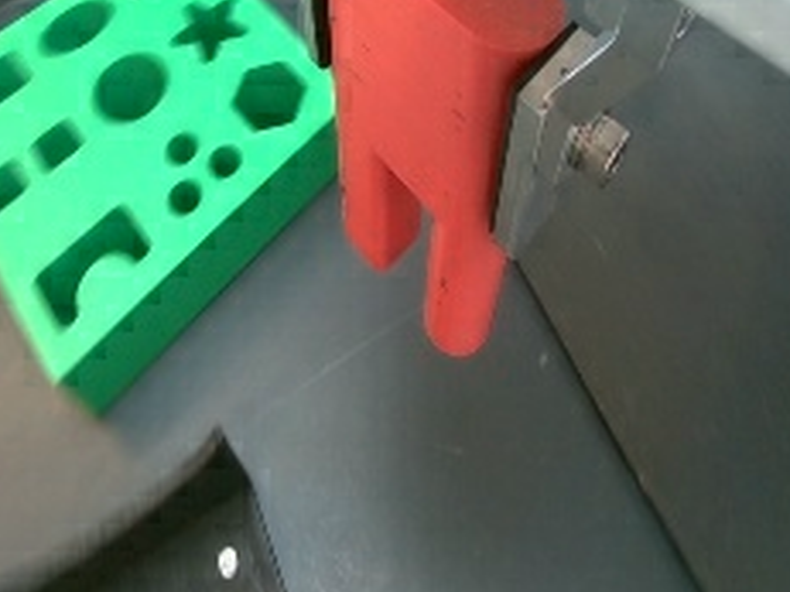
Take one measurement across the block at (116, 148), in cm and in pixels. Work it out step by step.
Actual size ≈ 23.4 cm
Edges: (2, 34), (239, 271)
Size in the image = √((239 - 2)² + (271 - 34)²) = 335 px
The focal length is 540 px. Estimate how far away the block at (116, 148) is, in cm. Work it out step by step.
Depth = focal length · actual size / size in the image = 540 · 23.4 / 335 = 37.7 cm
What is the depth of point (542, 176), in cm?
11.4
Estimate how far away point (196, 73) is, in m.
0.391
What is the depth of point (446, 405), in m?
0.343
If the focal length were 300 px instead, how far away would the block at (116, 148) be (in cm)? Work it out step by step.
Depth = focal length · actual size / size in the image = 300 · 23.4 / 335 = 21.0 cm
